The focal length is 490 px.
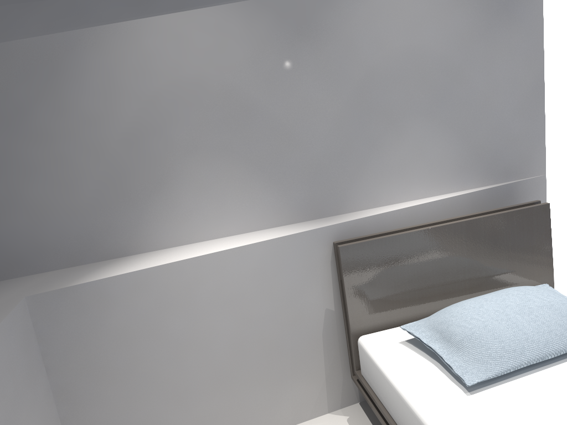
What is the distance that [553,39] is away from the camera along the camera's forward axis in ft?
11.5

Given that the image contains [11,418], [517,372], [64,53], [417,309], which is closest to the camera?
[11,418]

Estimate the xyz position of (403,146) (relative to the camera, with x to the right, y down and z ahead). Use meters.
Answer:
(0.56, -0.31, 2.29)

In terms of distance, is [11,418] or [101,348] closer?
[11,418]

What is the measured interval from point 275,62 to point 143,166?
2.34ft

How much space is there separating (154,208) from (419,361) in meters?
1.24

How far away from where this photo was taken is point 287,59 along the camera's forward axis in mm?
2097

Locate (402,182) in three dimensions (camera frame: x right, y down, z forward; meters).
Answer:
(0.56, -0.14, 2.32)

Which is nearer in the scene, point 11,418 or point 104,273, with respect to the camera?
point 11,418

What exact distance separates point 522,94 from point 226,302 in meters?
1.71

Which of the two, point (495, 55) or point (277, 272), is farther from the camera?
point (495, 55)

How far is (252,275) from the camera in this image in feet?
6.78

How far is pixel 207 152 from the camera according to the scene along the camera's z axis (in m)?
2.10

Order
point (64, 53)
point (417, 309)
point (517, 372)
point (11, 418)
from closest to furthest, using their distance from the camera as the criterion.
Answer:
point (11, 418) → point (517, 372) → point (64, 53) → point (417, 309)

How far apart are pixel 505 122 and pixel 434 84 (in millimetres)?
426

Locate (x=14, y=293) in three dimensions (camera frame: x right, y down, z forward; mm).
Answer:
(-1011, 305, 1846)

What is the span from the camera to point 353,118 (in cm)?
221

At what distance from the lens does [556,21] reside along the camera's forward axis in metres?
3.46

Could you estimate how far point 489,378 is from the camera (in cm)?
165

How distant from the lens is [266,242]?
81.1 inches

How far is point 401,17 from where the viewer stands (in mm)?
2166

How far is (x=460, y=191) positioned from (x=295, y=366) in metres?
1.15

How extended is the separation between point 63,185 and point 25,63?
0.48 metres
